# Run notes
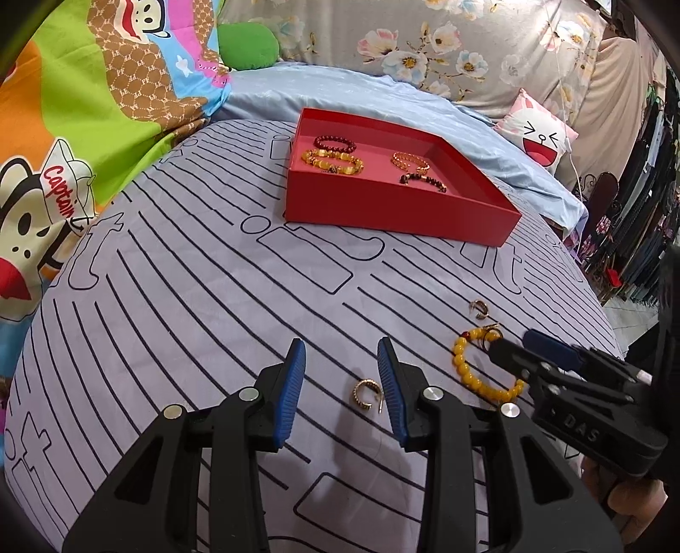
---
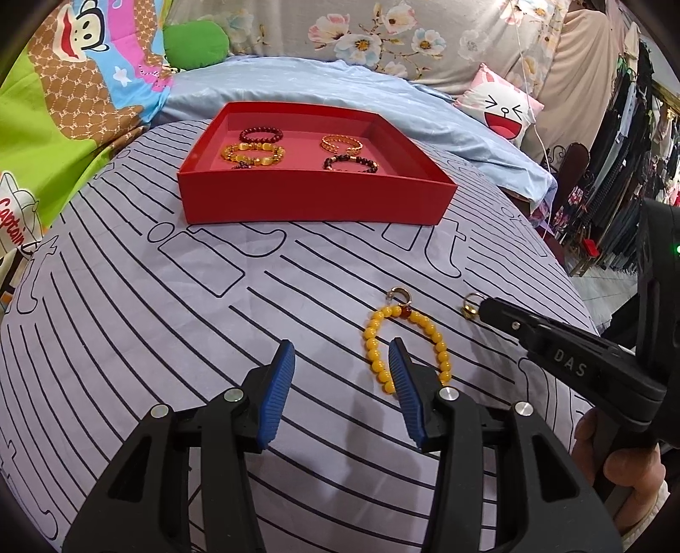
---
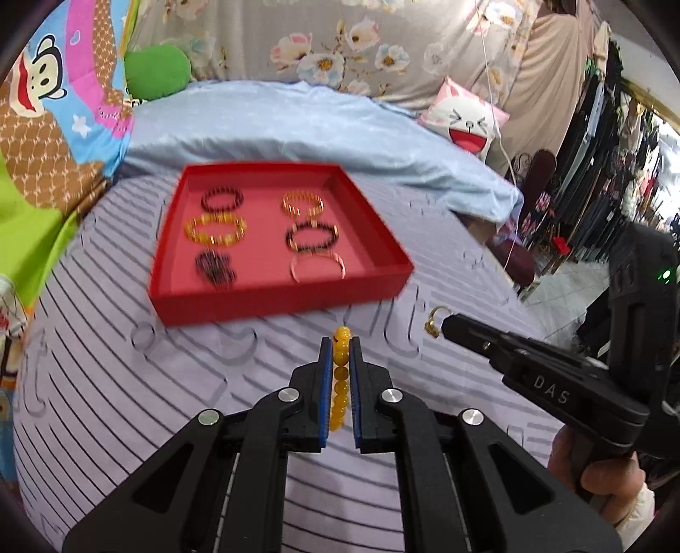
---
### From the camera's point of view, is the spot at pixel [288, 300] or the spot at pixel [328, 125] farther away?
the spot at pixel [328, 125]

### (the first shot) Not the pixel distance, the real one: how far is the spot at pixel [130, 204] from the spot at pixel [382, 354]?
26.8 centimeters

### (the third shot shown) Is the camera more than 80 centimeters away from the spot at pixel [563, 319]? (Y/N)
Y

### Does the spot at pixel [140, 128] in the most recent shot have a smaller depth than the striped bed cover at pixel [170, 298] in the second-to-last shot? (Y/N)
N

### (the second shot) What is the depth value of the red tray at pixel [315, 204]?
20.4 centimeters

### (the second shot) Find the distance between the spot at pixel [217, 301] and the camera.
15.4 centimeters

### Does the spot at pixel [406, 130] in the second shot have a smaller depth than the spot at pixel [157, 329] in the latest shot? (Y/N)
N

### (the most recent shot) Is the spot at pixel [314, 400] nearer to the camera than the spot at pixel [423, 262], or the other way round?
the spot at pixel [314, 400]

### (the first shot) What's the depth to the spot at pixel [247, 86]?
46.8 centimeters

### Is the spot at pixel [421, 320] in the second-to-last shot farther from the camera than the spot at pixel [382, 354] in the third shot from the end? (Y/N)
Y

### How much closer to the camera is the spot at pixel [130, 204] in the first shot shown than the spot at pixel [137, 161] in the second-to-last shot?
5.1 centimeters

